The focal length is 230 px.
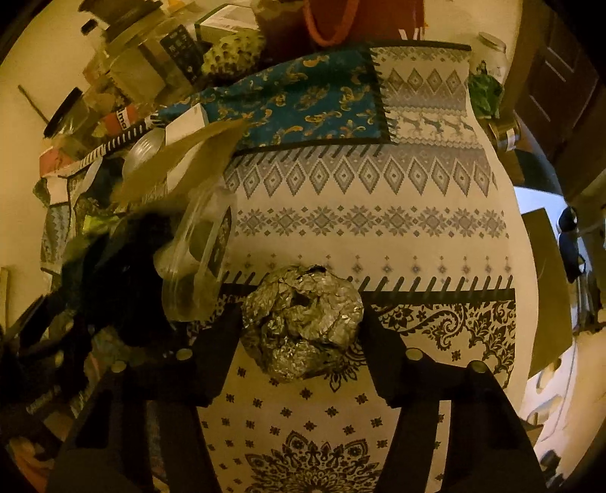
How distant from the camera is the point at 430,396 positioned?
0.168 feet

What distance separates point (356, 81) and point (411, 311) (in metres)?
0.171

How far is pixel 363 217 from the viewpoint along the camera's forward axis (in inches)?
5.13

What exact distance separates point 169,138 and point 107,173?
103 millimetres

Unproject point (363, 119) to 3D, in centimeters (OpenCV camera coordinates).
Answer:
(5.0, -9.8, 15.0)

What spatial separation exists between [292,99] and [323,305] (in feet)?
0.572

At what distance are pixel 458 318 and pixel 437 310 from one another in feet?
0.047

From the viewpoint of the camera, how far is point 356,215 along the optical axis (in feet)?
0.432

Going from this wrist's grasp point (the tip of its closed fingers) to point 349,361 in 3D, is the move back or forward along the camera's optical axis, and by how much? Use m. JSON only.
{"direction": "back", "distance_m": 0.022}

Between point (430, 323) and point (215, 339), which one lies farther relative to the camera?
point (430, 323)

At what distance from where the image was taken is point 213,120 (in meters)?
0.194

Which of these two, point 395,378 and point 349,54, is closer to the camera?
point 395,378

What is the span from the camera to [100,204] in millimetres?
208

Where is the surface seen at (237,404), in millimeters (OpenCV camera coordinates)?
(-35, 92, 113)

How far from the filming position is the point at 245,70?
7.18 inches

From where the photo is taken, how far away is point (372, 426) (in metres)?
0.092

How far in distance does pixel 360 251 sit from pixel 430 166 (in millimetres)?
77

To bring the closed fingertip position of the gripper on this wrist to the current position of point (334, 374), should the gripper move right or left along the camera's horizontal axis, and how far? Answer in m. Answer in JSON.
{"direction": "right", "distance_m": 0.018}

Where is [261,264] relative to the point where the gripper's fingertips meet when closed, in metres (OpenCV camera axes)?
(-0.022, -0.028, 0.008)

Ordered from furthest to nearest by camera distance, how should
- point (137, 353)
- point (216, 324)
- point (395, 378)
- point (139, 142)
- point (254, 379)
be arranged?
1. point (139, 142)
2. point (137, 353)
3. point (254, 379)
4. point (216, 324)
5. point (395, 378)

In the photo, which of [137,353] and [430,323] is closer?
[430,323]

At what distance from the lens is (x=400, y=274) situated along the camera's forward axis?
11.6 centimetres

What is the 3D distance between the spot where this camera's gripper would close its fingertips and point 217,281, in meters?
0.052

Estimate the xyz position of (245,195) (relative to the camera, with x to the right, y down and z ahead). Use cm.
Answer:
(-3.6, -3.8, 15.6)

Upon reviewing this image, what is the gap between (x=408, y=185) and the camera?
12.8 centimetres

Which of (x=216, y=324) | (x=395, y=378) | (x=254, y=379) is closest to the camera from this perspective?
(x=395, y=378)

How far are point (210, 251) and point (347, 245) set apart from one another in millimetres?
79
